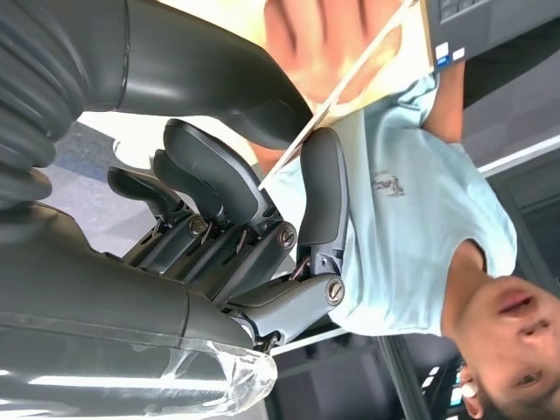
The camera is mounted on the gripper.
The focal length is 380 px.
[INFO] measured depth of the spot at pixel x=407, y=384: 252.1 centimeters
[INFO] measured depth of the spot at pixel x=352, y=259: 48.3 centimeters
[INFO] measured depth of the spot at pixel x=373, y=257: 49.0 centimeters
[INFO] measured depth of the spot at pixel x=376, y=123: 61.9 centimeters
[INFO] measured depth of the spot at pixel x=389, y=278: 49.2 centimeters
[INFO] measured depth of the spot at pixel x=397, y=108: 66.3 centimeters
